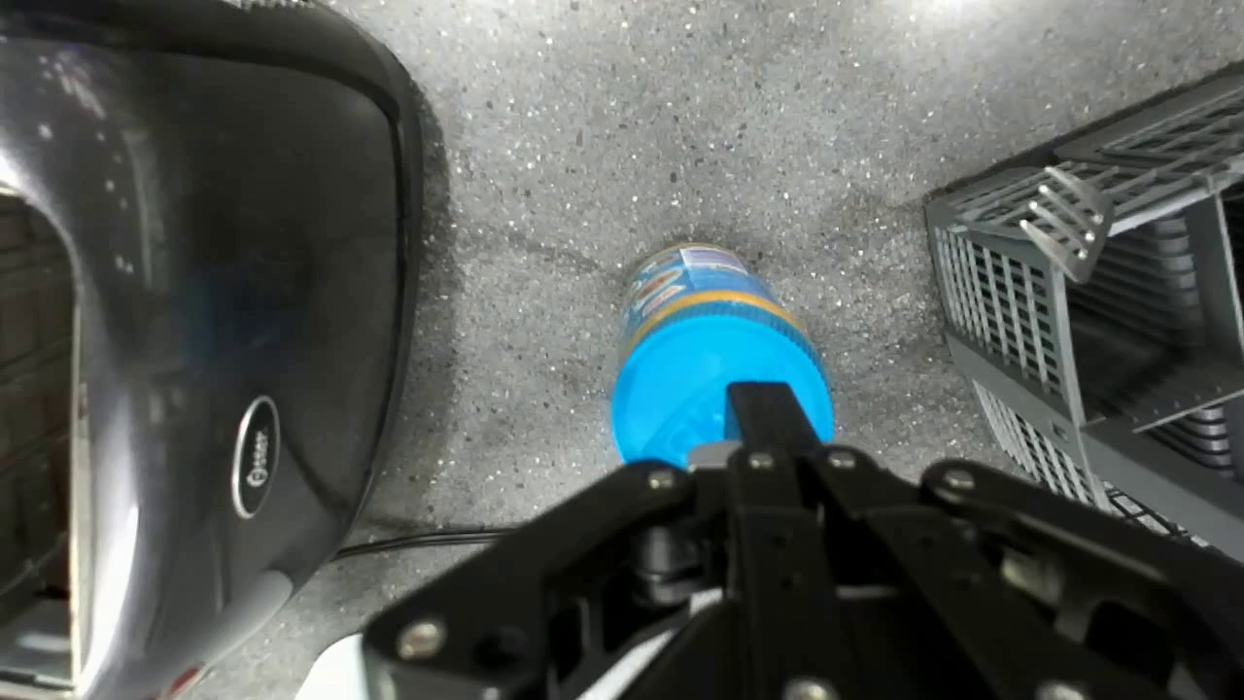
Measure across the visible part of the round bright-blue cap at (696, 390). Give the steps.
True span ≈ 6.7 cm
Endpoints: (612, 405), (820, 368)
Span in the image = √((820 - 612)² + (405 - 368)²) = 211 px
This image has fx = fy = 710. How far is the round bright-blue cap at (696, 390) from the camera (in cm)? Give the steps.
Distance from the camera = focal length · true span / span in the image = 710 · 6.7 / 211 = 22.5 cm
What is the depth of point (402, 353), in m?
0.327
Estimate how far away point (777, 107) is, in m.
0.324
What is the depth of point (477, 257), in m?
0.343
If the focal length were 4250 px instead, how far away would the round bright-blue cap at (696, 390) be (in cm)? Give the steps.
Distance from the camera = focal length · true span / span in the image = 4250 · 6.7 / 211 = 135.0 cm
